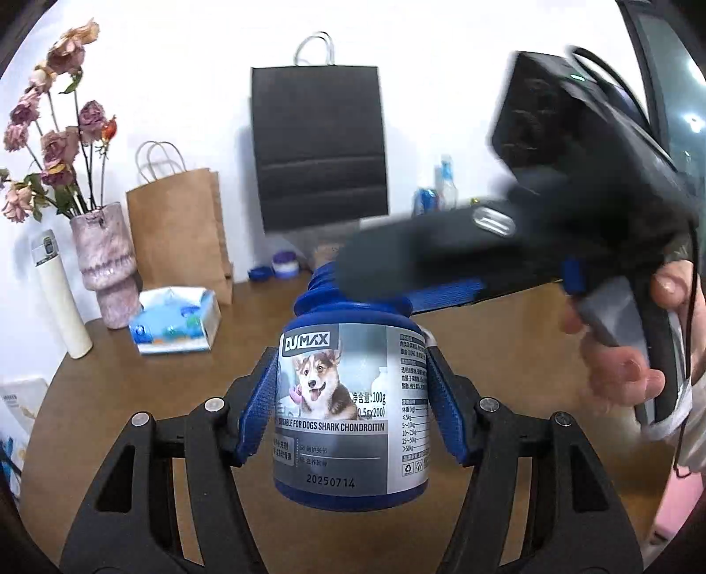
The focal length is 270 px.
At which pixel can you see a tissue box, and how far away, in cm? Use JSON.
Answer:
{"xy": [177, 320], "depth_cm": 33.0}

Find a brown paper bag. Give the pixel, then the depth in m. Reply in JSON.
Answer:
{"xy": [179, 234], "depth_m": 0.430}

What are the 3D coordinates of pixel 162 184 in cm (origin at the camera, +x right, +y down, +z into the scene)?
(-35.3, -17.9, 39.8)

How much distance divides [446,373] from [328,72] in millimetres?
524

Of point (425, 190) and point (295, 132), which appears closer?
point (295, 132)

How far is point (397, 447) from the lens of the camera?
0.07m

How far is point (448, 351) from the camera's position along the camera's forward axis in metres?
0.34

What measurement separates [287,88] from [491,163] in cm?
75.5

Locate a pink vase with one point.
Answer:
(104, 263)

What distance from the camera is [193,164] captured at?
0.46 meters

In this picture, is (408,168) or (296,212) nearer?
(296,212)

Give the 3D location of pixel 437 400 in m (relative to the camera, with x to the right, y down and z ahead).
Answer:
(0.031, 0.043, 0.087)

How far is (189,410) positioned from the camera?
24.9cm

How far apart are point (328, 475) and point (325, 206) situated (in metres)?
0.47

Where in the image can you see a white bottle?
[60, 305]

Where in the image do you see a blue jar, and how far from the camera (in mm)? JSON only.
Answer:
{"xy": [351, 415], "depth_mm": 75}

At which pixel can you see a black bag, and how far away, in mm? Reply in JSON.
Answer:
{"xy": [318, 146], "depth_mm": 447}

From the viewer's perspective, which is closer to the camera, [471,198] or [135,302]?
[135,302]

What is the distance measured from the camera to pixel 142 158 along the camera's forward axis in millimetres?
393

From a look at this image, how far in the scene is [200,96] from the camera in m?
0.40

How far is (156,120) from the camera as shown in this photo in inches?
14.84

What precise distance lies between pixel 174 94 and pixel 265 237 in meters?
0.40

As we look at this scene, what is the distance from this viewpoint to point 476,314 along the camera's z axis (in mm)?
420
